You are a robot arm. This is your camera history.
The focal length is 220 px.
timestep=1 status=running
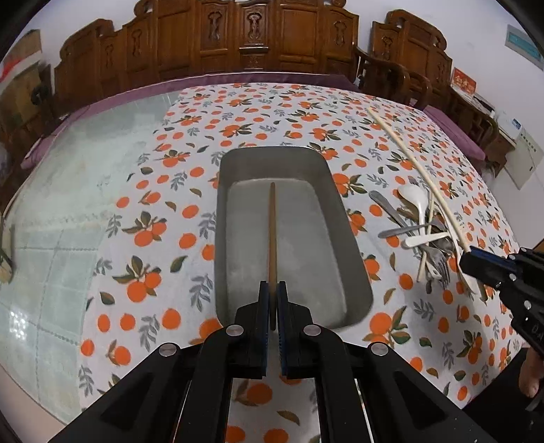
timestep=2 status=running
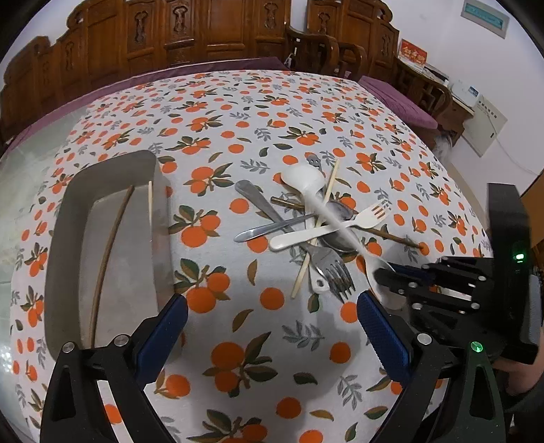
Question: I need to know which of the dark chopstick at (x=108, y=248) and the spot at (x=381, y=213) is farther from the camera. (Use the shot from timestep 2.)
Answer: The spot at (x=381, y=213)

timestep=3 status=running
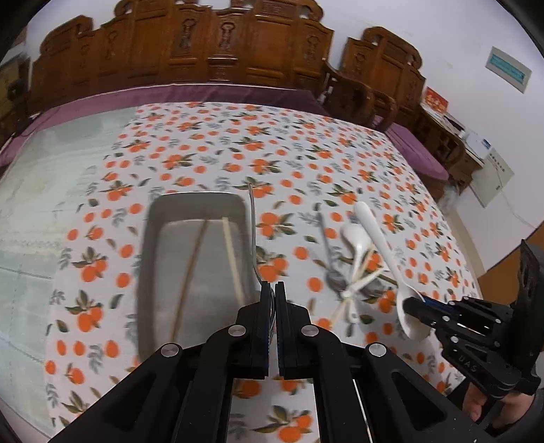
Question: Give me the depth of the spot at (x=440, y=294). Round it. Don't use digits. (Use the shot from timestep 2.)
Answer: Twelve centimetres

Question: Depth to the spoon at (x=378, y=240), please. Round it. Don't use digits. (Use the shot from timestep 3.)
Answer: Seventeen centimetres

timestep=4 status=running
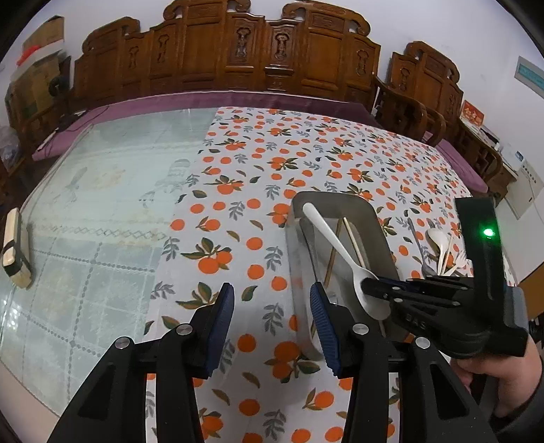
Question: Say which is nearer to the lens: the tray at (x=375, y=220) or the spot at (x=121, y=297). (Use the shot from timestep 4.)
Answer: The spot at (x=121, y=297)

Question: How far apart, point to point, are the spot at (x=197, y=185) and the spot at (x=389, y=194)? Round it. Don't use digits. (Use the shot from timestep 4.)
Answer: Thirty-eight centimetres

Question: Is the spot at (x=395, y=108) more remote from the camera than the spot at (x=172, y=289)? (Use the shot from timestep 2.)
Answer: Yes

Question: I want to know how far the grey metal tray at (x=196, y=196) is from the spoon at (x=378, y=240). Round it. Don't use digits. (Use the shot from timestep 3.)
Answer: Twenty-one centimetres

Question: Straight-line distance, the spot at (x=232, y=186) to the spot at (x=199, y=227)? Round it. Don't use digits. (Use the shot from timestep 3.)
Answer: Ten centimetres

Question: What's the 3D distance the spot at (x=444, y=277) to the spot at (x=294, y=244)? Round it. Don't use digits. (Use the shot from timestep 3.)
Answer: Thirty-four centimetres

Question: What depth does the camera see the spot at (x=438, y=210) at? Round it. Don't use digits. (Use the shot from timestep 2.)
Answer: Twenty-nine centimetres

